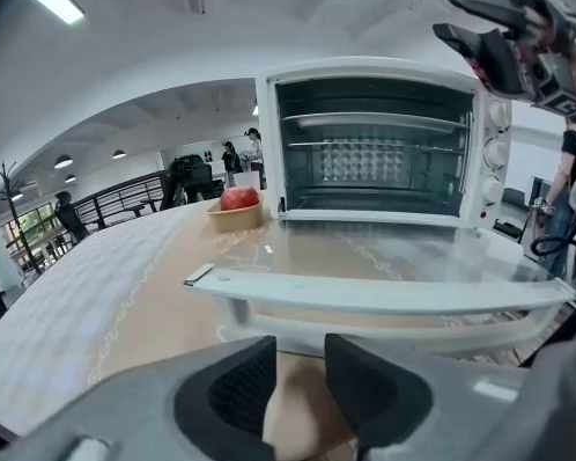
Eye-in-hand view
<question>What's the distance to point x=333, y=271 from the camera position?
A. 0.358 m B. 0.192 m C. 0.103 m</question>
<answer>B.</answer>
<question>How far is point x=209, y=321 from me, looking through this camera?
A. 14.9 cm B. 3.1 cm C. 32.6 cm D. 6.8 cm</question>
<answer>A.</answer>
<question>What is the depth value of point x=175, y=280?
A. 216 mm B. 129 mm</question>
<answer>A.</answer>
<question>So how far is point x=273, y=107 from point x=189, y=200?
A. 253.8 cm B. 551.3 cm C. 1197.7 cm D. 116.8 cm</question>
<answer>A.</answer>
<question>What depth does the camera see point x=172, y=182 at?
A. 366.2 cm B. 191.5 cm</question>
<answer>B.</answer>
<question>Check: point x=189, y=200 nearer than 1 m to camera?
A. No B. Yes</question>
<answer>A.</answer>
